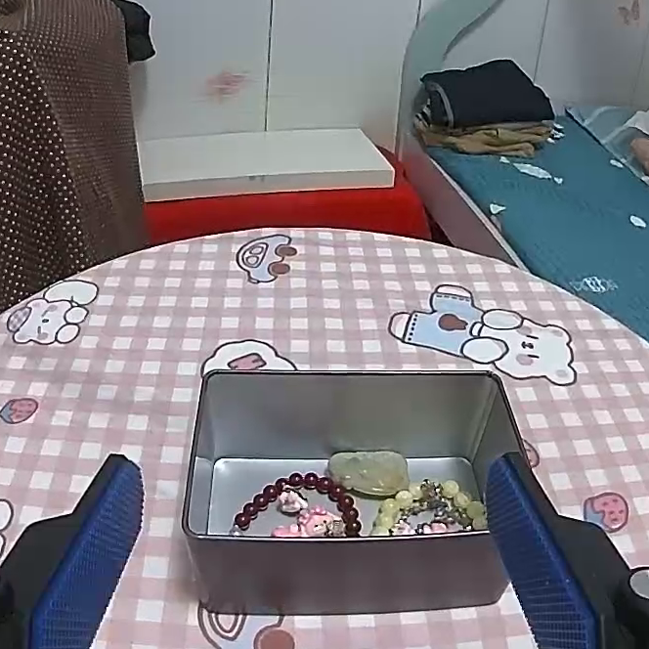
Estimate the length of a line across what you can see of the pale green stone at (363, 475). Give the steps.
True span ≈ 4.1 cm
Endpoints: (330, 476), (408, 474)
Span in the image = √((408 − 330)² + (476 − 474)²) = 78 px
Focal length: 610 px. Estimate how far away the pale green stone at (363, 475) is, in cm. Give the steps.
Depth = focal length × true span / span in the image = 610 × 4.1 / 78 = 32.1 cm
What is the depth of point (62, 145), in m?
0.781
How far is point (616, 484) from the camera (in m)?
0.317
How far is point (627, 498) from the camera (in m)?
0.307
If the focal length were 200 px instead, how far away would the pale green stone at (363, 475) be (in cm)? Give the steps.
Depth = focal length × true span / span in the image = 200 × 4.1 / 78 = 10.5 cm
